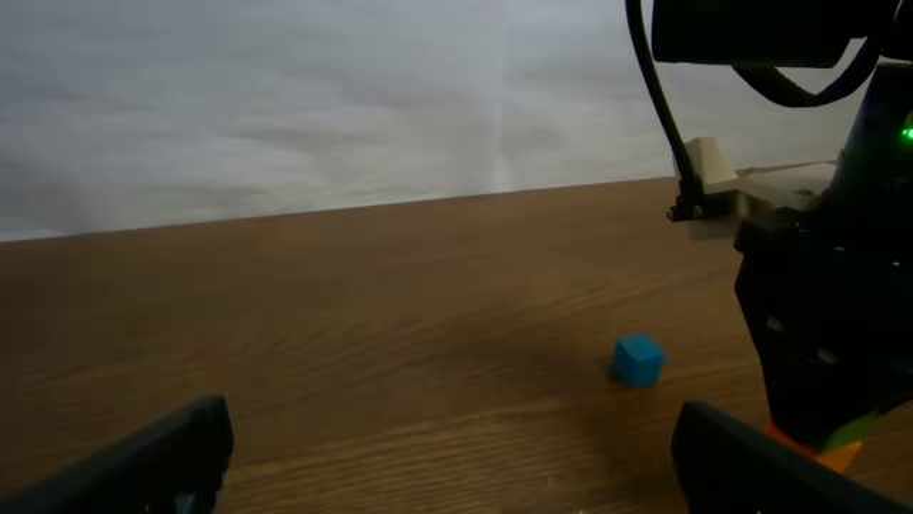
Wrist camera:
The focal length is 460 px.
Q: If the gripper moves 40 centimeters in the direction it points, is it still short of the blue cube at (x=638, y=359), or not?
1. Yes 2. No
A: 2
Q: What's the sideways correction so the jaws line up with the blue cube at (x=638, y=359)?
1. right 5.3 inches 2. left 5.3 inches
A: 1
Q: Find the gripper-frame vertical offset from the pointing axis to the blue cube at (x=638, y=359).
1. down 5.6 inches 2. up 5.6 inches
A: 1
